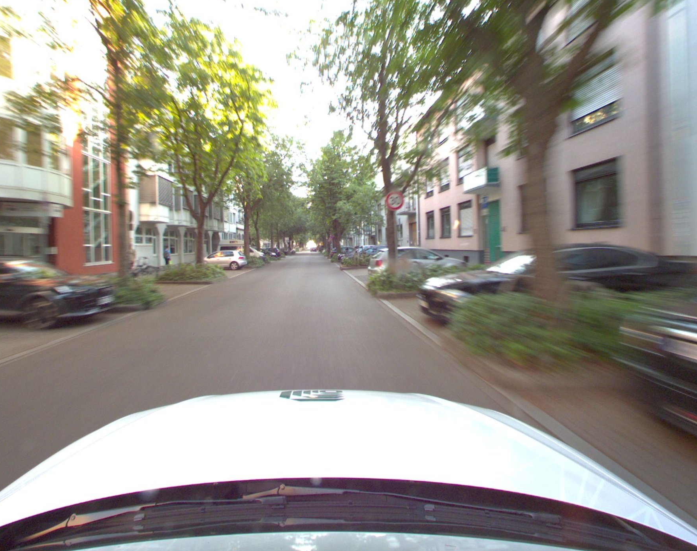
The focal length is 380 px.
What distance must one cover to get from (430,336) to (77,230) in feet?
59.5

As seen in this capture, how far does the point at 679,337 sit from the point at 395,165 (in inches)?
539

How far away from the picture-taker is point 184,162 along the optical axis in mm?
17566

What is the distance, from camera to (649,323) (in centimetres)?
328

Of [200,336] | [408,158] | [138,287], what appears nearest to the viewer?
[200,336]

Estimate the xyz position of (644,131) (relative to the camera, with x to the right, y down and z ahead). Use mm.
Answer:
(7469, -3669, 10460)

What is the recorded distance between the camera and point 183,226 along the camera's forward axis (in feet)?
99.7

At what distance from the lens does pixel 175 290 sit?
46.4 ft

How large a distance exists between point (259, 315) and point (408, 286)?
517 cm

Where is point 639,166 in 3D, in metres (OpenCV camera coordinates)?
(7.47, -2.82, 10.70)

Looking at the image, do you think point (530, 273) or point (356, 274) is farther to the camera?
point (356, 274)

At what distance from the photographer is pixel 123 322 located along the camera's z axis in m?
8.17

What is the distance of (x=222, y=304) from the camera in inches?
411

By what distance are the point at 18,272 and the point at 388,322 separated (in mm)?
7933

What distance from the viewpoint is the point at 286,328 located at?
721 centimetres

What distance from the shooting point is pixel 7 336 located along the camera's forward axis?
6.81m

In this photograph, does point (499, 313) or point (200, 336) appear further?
point (200, 336)

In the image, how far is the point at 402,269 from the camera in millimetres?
13554

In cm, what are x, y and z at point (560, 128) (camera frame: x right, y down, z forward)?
(234, -164, 447)

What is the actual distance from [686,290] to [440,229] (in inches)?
931

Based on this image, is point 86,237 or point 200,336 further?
point 86,237

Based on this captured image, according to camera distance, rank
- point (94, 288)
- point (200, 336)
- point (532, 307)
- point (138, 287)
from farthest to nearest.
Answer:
1. point (138, 287)
2. point (94, 288)
3. point (200, 336)
4. point (532, 307)

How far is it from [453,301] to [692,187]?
7490 millimetres
